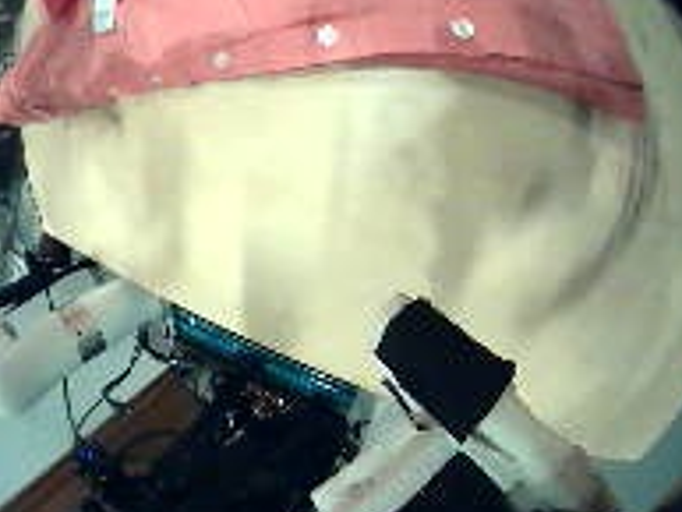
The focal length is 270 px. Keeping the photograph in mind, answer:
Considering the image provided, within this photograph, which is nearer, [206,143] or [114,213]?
[206,143]

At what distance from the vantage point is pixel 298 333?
245 mm

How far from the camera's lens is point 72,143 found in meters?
0.248

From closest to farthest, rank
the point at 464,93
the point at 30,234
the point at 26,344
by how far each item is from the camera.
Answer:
the point at 464,93 → the point at 26,344 → the point at 30,234

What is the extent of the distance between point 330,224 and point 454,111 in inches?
4.38

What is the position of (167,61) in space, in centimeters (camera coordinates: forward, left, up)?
(15.3, 12.5, 16.1)

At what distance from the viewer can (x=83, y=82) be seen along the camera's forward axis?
0.493 ft

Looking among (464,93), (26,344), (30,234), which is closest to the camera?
(464,93)

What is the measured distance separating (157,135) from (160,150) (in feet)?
0.050

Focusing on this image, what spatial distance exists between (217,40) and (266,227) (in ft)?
0.490

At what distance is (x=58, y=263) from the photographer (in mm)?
925

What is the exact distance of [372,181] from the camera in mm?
178

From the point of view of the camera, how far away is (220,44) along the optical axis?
144 millimetres

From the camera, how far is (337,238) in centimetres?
20.0

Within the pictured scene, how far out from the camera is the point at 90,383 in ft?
3.453

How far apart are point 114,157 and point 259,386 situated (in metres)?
0.385

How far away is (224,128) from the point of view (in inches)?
7.48

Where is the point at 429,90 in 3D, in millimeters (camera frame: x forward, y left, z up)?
(148, -58, 98)

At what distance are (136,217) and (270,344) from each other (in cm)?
22.6

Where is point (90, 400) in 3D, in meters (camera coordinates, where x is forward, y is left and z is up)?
(0.955, 1.411, -0.867)

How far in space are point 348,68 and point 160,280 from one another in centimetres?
31.0

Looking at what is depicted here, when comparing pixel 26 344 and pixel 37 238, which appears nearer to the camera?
pixel 26 344
